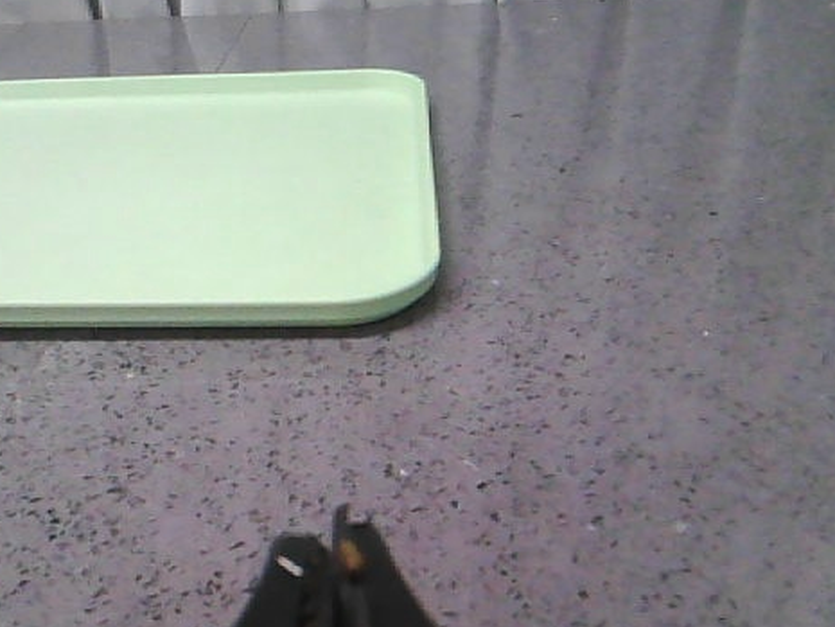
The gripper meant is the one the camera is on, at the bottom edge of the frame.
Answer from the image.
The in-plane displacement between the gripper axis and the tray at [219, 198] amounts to 4.5 centimeters to the left and 0.2 centimeters up.
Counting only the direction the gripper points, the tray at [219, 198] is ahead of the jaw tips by 28.2 centimeters.
